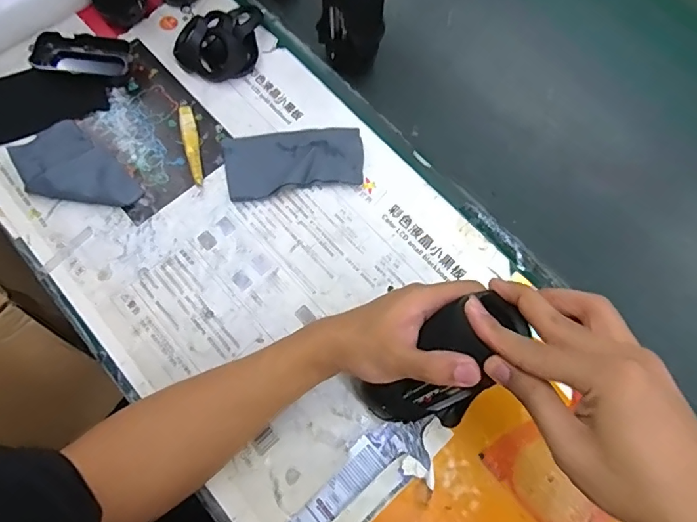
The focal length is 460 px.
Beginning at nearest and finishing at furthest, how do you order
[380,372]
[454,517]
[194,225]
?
1. [380,372]
2. [454,517]
3. [194,225]

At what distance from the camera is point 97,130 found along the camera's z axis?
528 millimetres

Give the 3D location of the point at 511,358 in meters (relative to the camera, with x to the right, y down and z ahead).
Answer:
(0.103, 0.061, 0.299)

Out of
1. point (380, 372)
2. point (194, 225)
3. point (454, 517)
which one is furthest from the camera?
point (194, 225)

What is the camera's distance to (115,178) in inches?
19.87

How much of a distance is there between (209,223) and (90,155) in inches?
6.22

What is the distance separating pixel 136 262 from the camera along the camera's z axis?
48.6cm

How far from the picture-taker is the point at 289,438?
0.440m

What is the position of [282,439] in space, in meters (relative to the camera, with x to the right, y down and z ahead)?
(-0.062, 0.166, 0.440)

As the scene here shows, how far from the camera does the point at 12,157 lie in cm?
50.9

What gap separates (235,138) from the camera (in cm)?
52.9

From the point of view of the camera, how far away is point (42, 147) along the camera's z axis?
1.666ft

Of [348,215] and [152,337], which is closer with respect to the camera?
[152,337]

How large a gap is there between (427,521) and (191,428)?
0.223 meters

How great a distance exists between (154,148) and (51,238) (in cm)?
14.4

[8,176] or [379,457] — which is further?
[8,176]

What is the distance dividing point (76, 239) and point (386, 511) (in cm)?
41.1

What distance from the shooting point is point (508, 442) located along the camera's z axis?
448 millimetres

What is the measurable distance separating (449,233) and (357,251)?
103 millimetres

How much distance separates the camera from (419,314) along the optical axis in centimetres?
36.4

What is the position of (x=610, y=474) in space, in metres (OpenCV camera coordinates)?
(0.139, 0.113, 0.254)

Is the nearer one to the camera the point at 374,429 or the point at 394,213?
the point at 374,429

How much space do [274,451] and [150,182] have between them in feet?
1.031
